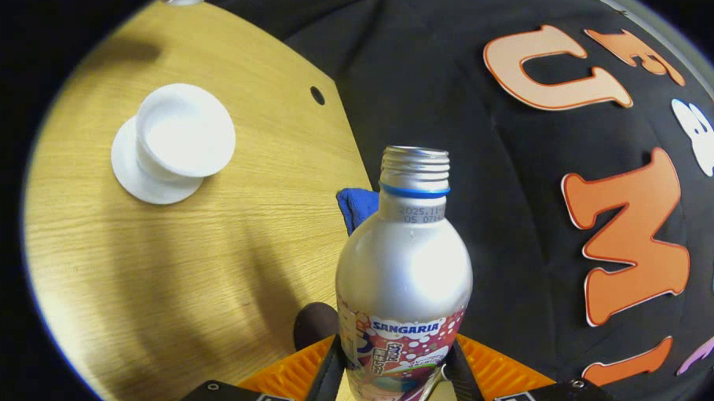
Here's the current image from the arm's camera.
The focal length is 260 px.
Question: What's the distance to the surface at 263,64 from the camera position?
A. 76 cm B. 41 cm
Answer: B

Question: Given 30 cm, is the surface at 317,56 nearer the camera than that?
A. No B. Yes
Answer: A

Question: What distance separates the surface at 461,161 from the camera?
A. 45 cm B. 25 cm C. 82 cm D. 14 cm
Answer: A

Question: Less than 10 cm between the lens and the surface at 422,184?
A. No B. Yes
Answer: B

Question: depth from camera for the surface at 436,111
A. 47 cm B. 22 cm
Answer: A

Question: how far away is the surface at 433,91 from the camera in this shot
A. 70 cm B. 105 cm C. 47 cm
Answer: C

